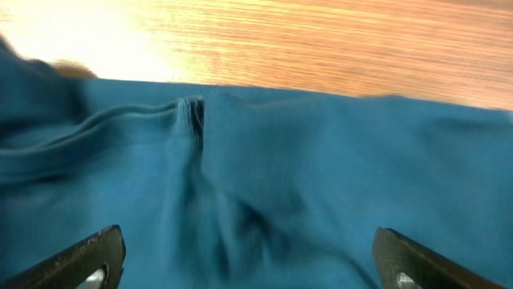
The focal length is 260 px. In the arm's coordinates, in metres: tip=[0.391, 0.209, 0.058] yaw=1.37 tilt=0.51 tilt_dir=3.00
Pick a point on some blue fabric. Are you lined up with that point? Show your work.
Blue fabric: at (248, 179)
Spot straight below the gripper: (257, 210)
Gap right in the picture ≈ -0.006 m
Gap up in the picture ≈ 0.018 m
Picture right, in the arm's axes = (cos(yaw), sin(yaw)) = (cos(1.37), sin(1.37)) = (0.199, 0.980)
Picture up, in the arm's axes = (-sin(yaw), cos(yaw)) = (-0.980, 0.199)
Move = gap right × picture right + gap up × picture up = -0.006 × (0.199, 0.980) + 0.018 × (-0.980, 0.199) = (-0.019, -0.002) m
New position = tip + move = (0.391, 0.209) + (-0.019, -0.002) = (0.372, 0.207) m
Distance to move = √((-0.019)² + (-0.002)²) = 0.019 m
Lined up (within 0.02 m)? 0.019 < 0.02, so yes
